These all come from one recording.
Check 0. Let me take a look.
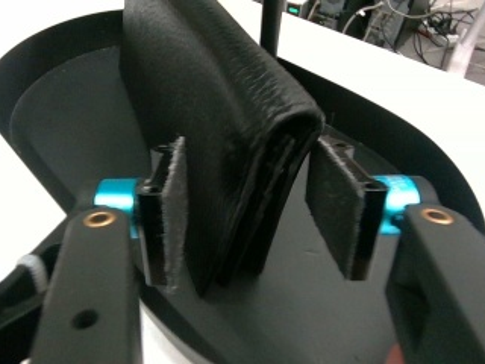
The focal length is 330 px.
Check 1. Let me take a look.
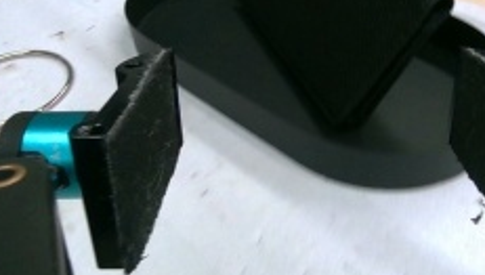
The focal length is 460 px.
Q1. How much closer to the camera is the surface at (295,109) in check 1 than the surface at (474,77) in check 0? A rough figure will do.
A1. 111 centimeters.

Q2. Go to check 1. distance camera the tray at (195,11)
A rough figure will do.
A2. ~39 centimeters.

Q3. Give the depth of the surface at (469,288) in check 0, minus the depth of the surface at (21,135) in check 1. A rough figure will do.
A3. -3 centimeters.

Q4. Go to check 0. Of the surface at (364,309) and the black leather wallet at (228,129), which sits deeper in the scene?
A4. The surface at (364,309).

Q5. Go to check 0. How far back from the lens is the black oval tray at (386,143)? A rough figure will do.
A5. ~19 centimeters.

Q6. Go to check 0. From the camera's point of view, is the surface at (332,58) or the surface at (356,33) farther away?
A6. The surface at (356,33).

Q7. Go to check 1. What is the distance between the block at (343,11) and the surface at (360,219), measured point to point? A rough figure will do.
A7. ~13 centimeters.

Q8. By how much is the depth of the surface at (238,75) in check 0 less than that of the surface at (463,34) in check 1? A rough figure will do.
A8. 20 centimeters.

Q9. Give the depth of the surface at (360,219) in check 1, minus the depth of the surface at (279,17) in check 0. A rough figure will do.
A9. 5 centimeters.

